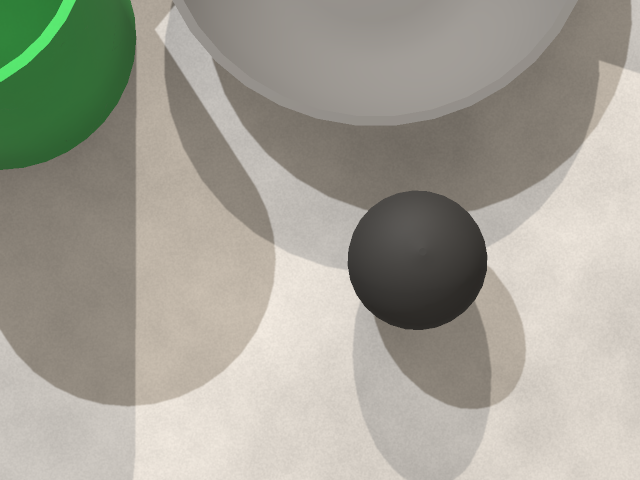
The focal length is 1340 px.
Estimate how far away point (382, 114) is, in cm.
41.0
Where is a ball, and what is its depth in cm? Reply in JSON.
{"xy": [417, 260], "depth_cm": 39.1}
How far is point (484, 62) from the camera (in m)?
0.424
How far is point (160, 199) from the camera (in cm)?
43.6
